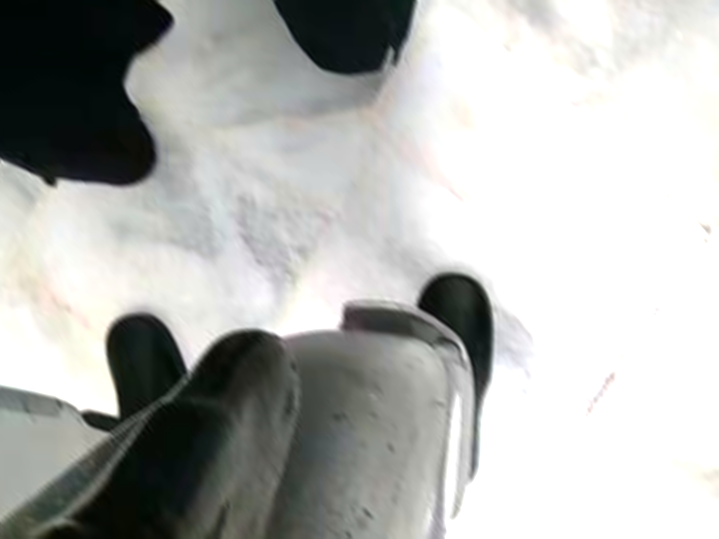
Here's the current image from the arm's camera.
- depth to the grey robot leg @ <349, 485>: 5.0 in.
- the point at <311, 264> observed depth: 24.6 in.
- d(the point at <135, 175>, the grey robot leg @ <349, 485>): 22.0 in.
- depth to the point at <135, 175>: 25.0 in.
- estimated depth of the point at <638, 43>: 22.4 in.
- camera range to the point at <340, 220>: 24.4 in.
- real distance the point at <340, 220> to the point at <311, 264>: 1.9 in.
